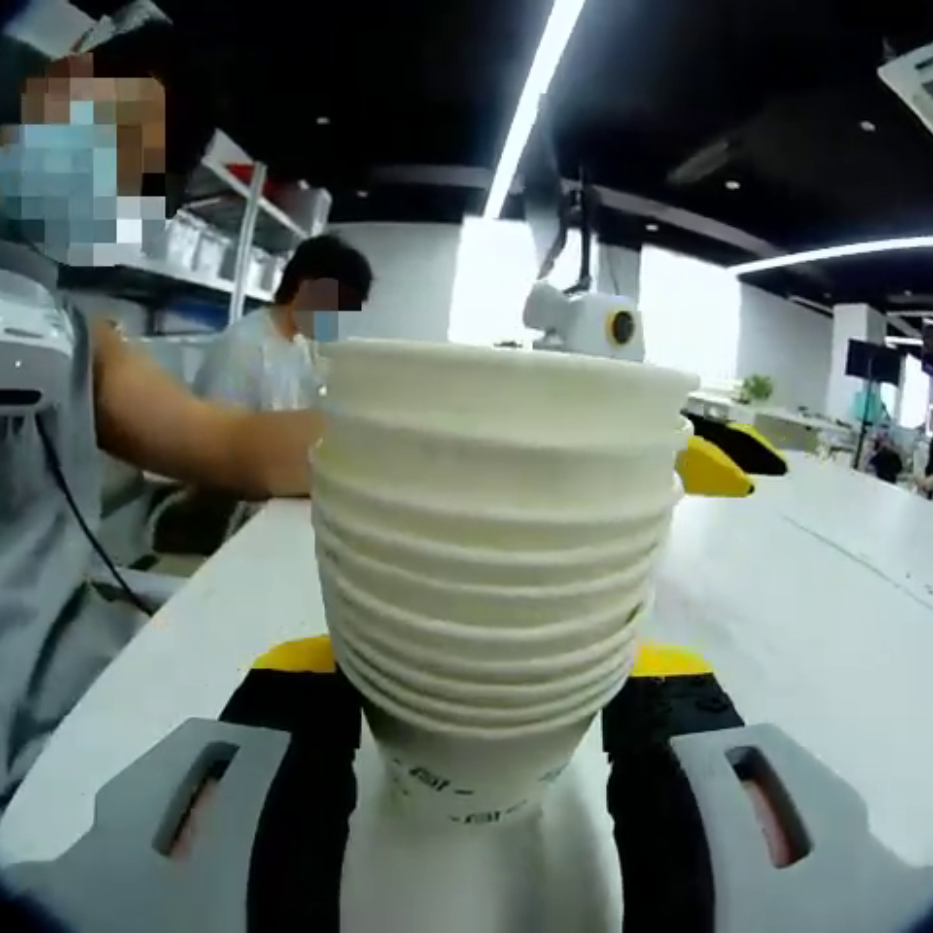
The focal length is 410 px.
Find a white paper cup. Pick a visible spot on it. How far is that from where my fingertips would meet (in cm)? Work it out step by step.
Where the fingertips would meet: at (507, 624), depth ≈ 12.8 cm
White paper cup: at (496, 393), depth ≈ 5.0 cm
Forward = object depth - fingertip depth = 5.0 - 12.8 = -7.8 cm
Right of the fingertips ≈ -0.8 cm
Down from the fingertips ≈ -6.3 cm
Total distance = sqrt(forward^2 + right^2 + down^2) = sqrt((-7.8)^2 + (-0.8)^2 + (-6.3)^2) = 10.1 cm
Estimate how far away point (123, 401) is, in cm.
32.0
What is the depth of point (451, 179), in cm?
349.5
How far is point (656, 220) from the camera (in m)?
3.89
